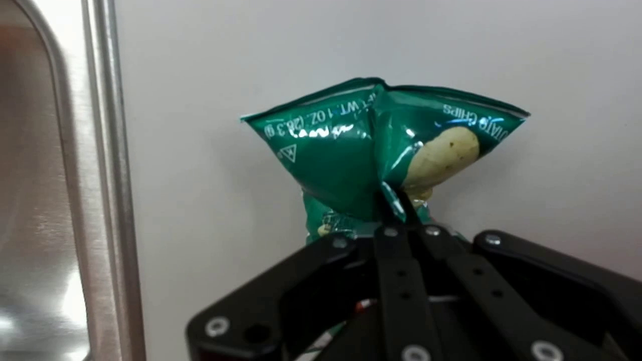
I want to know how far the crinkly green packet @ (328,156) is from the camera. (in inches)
5.8 in
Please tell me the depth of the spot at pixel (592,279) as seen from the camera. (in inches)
3.9 in
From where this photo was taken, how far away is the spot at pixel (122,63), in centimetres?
19.5 cm
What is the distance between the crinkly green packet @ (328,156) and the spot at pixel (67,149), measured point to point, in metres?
0.154 m
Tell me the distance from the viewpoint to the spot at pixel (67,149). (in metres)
0.202 m
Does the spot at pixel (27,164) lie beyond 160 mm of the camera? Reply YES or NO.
YES
